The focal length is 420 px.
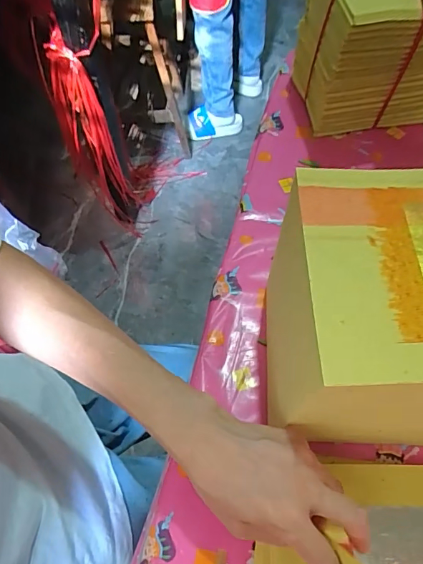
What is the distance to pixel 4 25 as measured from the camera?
140.6 centimetres

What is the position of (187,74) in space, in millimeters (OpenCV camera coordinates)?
(-93, -827, 1877)

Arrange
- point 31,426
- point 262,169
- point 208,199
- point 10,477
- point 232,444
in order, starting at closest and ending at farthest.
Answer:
point 232,444, point 10,477, point 31,426, point 262,169, point 208,199

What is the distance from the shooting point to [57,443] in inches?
19.04

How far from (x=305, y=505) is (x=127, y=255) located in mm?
1175

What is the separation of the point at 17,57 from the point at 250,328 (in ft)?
4.697

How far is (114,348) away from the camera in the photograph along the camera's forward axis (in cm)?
30.4

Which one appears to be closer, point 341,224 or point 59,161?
point 341,224

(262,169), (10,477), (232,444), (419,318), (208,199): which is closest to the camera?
(419,318)

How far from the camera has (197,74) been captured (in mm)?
1866

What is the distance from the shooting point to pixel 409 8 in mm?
438

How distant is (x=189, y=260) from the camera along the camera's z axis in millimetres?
1372

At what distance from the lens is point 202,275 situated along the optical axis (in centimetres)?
132.5

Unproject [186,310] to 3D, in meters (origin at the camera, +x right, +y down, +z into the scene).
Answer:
(-0.074, 0.092, 1.264)

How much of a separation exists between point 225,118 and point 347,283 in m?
1.448

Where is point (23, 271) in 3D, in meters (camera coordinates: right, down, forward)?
(-0.136, -0.006, 0.315)

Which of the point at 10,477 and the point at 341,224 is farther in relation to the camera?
the point at 10,477

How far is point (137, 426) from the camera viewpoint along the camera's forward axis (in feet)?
1.956

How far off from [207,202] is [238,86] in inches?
21.52

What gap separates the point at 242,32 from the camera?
159.5cm

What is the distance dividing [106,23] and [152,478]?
1.225 meters

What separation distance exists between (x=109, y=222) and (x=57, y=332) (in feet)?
3.756
